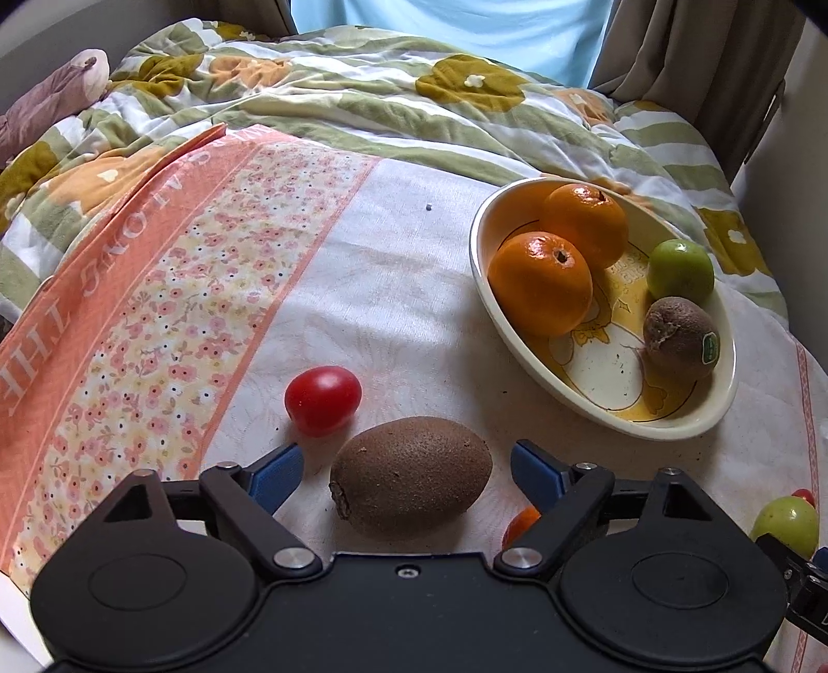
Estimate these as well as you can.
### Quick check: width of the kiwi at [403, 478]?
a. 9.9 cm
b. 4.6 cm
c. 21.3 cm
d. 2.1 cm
b

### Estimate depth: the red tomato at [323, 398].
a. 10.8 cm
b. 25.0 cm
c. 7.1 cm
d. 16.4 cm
d

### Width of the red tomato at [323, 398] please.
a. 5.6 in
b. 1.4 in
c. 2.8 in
b

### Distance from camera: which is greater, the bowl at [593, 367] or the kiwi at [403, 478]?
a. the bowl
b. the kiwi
a

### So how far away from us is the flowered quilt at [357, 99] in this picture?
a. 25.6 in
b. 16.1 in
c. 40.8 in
a

